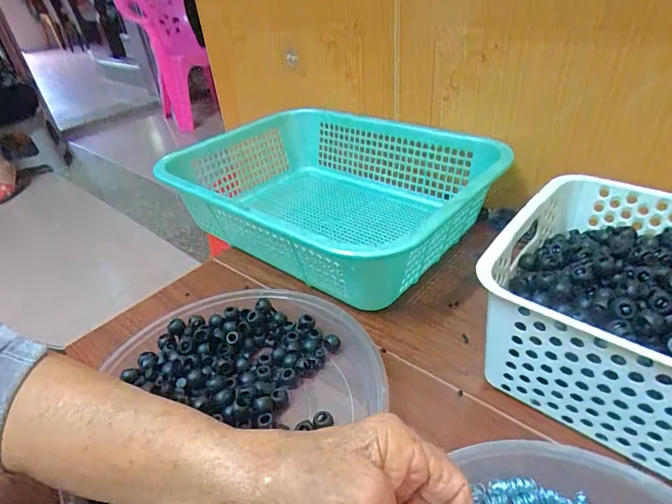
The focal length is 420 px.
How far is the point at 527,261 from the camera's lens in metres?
0.364

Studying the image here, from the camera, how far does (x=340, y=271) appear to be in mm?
412

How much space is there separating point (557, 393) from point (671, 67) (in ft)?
1.167

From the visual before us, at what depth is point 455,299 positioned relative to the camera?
44.9cm

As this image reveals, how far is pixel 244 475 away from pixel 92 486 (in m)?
0.095

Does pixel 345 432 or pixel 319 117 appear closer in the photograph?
pixel 345 432

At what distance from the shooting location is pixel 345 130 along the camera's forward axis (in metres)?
0.710

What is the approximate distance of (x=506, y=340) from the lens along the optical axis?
0.995 feet

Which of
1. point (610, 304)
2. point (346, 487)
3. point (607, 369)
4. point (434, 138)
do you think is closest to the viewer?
point (346, 487)

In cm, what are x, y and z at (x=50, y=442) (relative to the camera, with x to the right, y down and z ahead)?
(-14.7, 9.8, 21.6)

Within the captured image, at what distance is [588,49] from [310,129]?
433 millimetres

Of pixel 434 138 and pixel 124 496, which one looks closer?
pixel 124 496

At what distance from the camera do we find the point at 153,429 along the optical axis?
0.202 m

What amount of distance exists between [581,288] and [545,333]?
0.213 feet

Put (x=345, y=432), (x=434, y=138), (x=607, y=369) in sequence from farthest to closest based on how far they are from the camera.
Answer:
(x=434, y=138) → (x=607, y=369) → (x=345, y=432)

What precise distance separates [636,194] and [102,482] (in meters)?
0.468

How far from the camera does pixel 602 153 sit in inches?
20.04

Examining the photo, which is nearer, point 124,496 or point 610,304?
point 124,496

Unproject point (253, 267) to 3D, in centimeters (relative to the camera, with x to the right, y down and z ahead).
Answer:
(-10.4, 2.0, 52.5)

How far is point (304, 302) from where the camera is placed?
0.407 m

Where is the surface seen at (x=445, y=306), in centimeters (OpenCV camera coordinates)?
(11.5, 5.7, 43.7)

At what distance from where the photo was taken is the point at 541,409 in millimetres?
320

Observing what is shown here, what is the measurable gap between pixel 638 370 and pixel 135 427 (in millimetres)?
278
